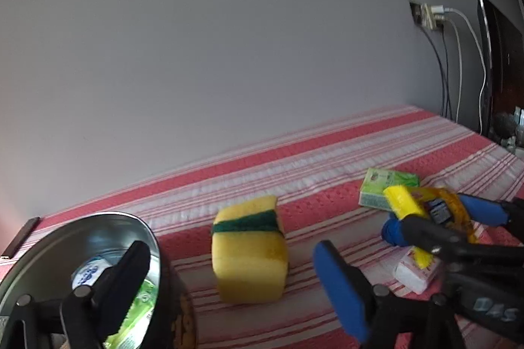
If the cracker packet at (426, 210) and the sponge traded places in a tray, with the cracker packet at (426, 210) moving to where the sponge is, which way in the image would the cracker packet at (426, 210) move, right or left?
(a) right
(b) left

(b)

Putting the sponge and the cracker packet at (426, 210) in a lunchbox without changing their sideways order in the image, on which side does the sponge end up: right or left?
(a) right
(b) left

(b)

